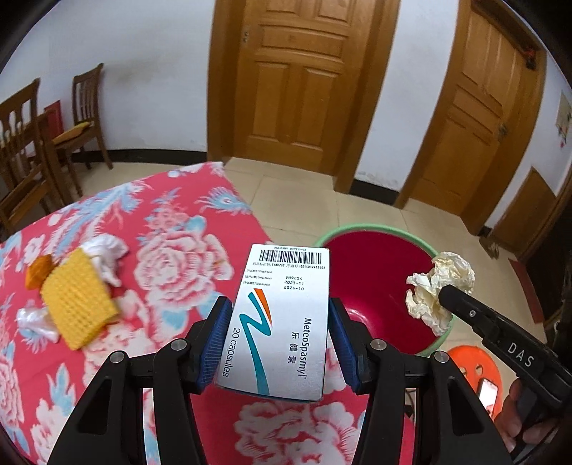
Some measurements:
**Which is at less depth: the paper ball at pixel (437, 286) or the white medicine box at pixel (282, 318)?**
The white medicine box

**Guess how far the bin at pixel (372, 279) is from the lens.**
Around 435mm

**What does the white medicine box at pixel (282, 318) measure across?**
Around 48mm

